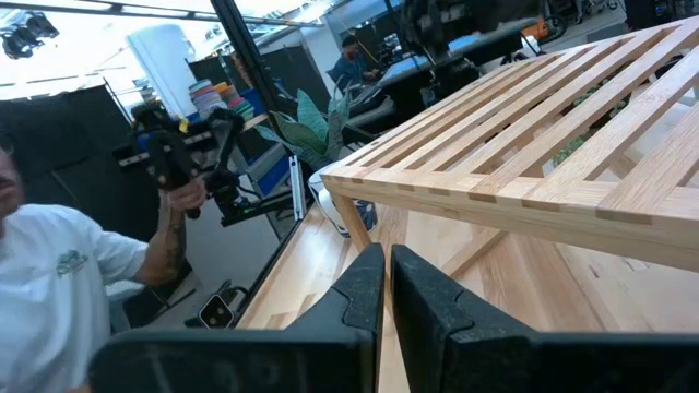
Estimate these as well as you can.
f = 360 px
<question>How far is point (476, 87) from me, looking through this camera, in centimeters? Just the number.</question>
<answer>35.0</answer>
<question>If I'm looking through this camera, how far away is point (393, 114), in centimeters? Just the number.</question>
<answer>122.7</answer>
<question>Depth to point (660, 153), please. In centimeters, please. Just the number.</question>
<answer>12.9</answer>
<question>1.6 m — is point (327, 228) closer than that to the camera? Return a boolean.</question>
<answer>true</answer>
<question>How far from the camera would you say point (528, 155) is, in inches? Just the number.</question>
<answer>6.7</answer>
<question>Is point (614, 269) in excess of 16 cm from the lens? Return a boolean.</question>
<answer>true</answer>
